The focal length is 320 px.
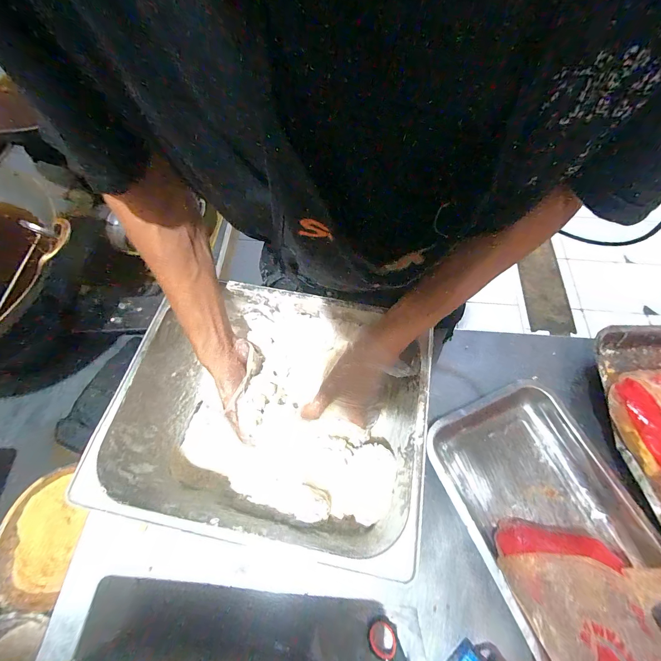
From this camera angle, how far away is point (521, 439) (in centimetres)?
44.1

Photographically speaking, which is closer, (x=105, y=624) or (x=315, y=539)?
(x=315, y=539)

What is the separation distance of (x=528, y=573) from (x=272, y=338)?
0.41 metres

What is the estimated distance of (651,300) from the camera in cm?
134.9

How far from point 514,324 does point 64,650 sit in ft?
5.12

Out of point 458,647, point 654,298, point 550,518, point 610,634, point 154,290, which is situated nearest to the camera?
point 610,634

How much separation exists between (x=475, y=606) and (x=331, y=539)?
8.04 inches

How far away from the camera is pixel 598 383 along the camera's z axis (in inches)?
17.08

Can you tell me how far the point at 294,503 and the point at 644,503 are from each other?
420mm

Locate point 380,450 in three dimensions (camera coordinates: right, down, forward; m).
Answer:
(0.057, 0.139, 0.364)

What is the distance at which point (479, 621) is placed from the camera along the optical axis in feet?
1.18

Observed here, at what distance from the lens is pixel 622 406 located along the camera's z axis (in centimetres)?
40.9

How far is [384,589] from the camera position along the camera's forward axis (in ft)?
1.23

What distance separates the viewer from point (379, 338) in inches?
13.73

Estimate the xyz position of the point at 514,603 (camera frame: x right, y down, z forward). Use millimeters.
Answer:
(198, 294, 340)

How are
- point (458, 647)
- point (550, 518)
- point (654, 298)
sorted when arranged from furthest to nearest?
1. point (654, 298)
2. point (550, 518)
3. point (458, 647)

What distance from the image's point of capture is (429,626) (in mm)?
358

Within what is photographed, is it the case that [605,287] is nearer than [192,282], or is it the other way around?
[192,282]

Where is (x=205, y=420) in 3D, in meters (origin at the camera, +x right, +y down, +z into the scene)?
(-0.181, 0.130, 0.458)

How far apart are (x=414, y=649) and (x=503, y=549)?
0.481ft

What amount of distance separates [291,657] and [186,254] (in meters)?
0.46

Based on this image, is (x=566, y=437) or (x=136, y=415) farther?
(x=566, y=437)

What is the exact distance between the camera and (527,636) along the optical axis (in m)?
0.33
